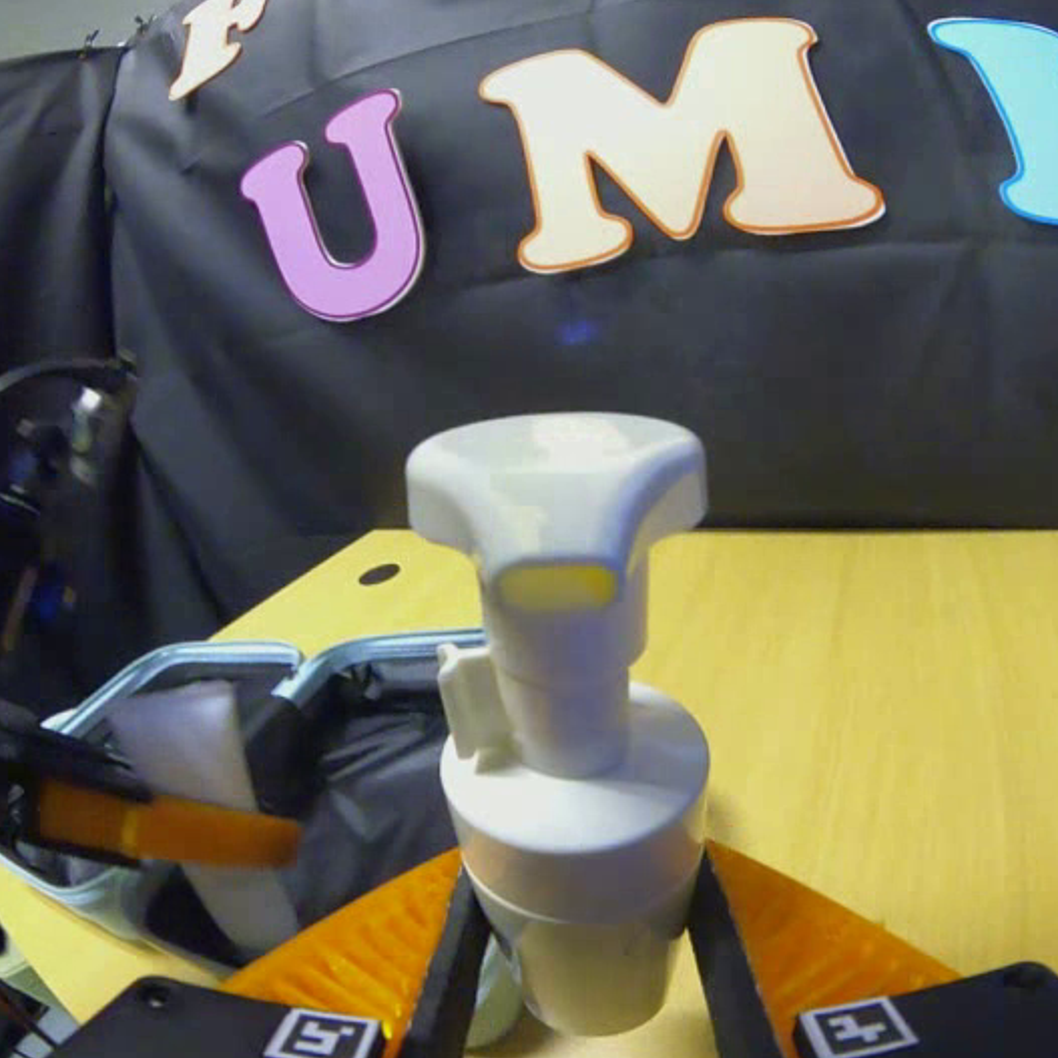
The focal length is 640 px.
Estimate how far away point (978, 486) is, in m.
0.55
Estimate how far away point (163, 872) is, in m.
0.28
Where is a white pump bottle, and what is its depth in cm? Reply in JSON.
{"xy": [547, 490], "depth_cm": 7.3}
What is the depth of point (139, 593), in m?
0.98
